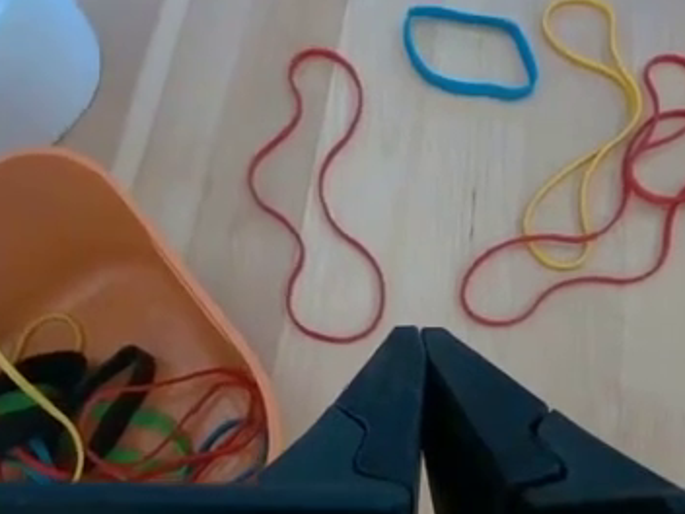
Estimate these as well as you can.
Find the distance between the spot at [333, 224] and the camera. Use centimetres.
About 27.9 centimetres.
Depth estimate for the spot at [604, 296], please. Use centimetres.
About 26.3 centimetres.
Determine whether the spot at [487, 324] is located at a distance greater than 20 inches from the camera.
Nope.
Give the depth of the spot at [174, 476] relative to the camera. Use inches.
About 9.8 inches.
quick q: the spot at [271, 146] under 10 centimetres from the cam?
Nope.
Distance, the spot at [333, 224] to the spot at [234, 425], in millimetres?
About 94 millimetres.
